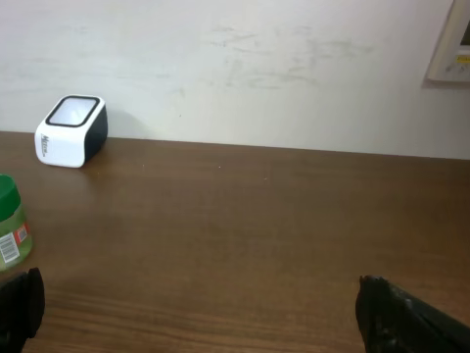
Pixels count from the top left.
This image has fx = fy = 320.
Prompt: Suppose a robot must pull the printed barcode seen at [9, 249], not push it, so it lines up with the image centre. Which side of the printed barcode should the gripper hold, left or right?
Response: right

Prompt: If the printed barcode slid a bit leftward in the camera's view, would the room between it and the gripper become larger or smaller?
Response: larger

